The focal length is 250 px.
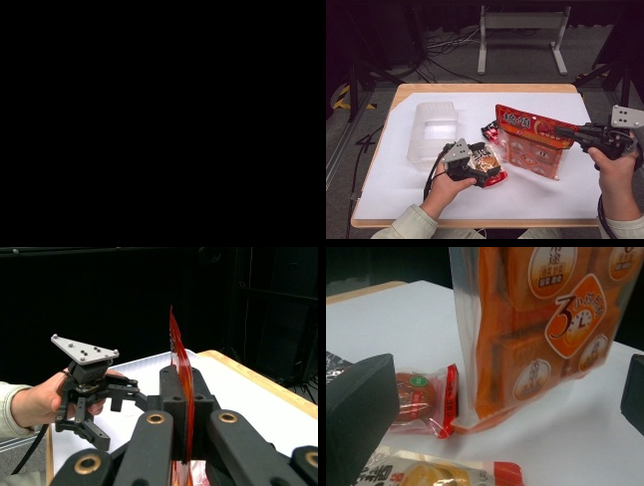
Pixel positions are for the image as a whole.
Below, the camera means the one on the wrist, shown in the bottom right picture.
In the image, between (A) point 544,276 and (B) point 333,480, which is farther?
(A) point 544,276

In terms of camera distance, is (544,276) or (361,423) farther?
(544,276)

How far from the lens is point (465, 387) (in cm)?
27.6

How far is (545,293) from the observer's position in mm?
157

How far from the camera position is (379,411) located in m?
0.08

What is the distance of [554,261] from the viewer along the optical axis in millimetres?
148

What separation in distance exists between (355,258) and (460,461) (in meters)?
2.47

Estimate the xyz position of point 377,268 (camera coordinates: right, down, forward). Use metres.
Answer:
(-0.568, -0.517, 1.330)

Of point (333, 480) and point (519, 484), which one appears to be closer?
point (333, 480)

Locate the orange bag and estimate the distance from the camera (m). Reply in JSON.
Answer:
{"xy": [537, 321], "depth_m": 0.164}

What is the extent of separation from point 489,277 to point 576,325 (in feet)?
0.27

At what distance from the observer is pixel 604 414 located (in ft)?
0.90

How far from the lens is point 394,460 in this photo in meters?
0.18

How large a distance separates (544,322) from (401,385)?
145mm

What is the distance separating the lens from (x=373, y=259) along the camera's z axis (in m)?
1.31

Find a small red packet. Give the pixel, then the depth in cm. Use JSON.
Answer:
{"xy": [423, 401], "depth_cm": 22.5}

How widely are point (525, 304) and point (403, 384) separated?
14.3cm

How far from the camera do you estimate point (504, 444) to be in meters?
0.22

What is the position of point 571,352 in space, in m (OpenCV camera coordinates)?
(0.068, -0.011, 0.196)
